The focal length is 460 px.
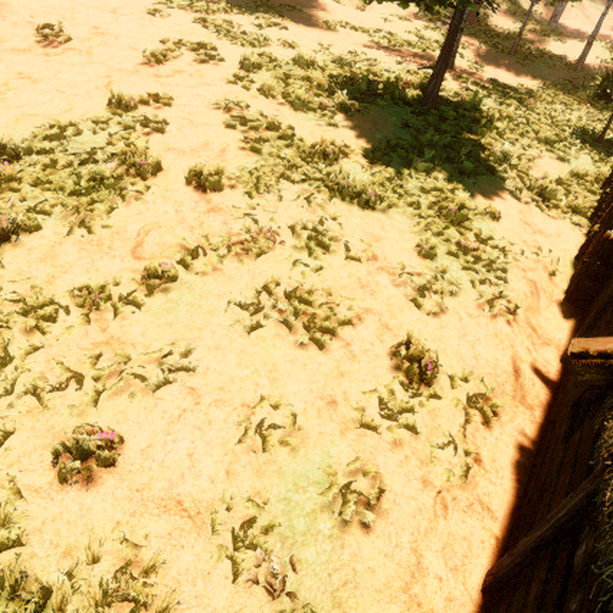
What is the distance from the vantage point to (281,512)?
185 inches

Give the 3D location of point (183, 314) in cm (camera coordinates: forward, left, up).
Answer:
(618, 160, -9)

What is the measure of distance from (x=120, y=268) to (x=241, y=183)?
2.79 metres

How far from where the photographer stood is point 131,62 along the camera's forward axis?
1165 cm

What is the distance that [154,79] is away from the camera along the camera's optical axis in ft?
36.5

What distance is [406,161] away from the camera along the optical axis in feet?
32.7

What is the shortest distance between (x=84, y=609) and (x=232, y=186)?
6365 mm

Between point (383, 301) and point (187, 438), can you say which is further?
point (383, 301)

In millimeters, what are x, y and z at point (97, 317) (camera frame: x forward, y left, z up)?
(5983, 2616, -119)

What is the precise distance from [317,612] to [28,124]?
31.5 feet

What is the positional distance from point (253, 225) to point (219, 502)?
4.43 meters

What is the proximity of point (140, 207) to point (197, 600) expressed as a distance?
18.6 feet

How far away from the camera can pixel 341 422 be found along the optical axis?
18.2ft

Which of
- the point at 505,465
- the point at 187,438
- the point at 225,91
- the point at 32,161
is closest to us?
the point at 187,438

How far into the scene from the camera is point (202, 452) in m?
4.94

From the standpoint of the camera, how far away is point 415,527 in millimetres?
5077

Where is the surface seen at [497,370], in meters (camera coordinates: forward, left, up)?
(6.66, -2.82, -0.93)

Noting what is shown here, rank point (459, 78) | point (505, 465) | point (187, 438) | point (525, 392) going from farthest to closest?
point (459, 78) → point (525, 392) → point (505, 465) → point (187, 438)

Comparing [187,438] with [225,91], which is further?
[225,91]

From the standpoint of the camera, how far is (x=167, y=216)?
7495 millimetres

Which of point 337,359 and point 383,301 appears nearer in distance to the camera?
point 337,359

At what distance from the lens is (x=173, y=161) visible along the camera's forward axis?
8.62 meters

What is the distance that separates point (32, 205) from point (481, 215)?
821 centimetres
